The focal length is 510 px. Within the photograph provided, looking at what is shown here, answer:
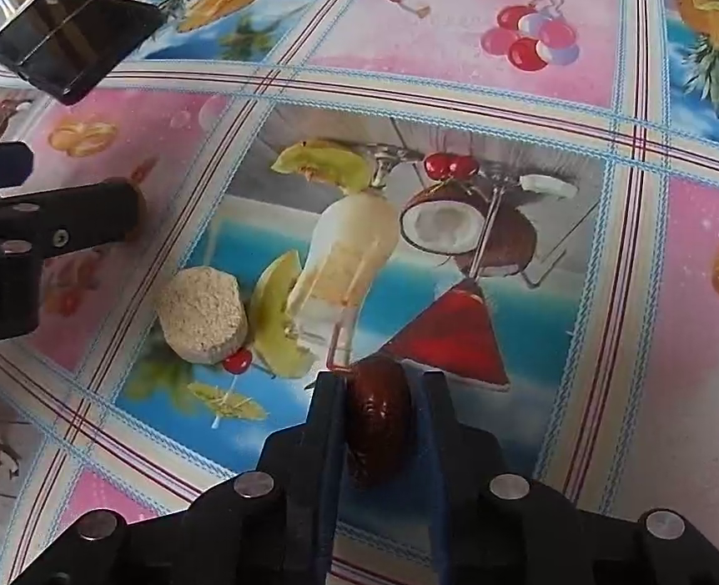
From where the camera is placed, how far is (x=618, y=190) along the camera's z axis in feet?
0.476

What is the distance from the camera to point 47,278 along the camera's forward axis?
0.181m

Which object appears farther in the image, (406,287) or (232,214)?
(232,214)

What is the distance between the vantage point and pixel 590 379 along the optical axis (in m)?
0.124

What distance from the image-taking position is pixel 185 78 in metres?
0.215

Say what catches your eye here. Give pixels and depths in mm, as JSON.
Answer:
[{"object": "dark red-brown date-like fruit", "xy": [378, 428], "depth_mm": 119}]

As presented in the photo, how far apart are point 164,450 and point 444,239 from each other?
0.105 meters

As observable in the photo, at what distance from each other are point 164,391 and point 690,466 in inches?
5.95

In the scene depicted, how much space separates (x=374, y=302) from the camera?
147mm

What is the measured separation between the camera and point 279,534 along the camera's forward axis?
0.248 ft

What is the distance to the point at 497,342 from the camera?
0.134 meters

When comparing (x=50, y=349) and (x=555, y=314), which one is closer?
(x=555, y=314)

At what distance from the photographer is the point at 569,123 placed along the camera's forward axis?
160 mm

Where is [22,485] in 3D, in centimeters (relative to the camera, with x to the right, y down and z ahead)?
(-11.8, 7.0, 14.3)

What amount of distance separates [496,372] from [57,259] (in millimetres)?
171

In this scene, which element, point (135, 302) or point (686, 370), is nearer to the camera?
point (686, 370)

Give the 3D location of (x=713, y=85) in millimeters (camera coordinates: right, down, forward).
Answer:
(140, -79, 155)

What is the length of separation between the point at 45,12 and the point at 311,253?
12.03 inches
